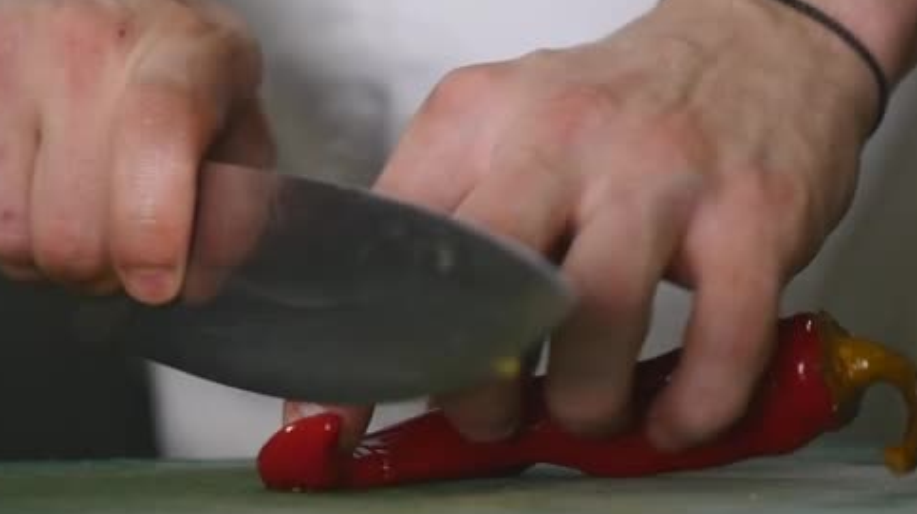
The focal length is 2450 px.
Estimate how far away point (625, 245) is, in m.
0.609
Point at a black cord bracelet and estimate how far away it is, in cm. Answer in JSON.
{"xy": [813, 16], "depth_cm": 70.8}
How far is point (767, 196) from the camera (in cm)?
64.3
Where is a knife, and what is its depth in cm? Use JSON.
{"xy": [340, 294], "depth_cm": 59.3}
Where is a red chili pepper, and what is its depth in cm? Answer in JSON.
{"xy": [766, 427], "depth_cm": 63.4}
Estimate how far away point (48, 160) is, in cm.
67.8
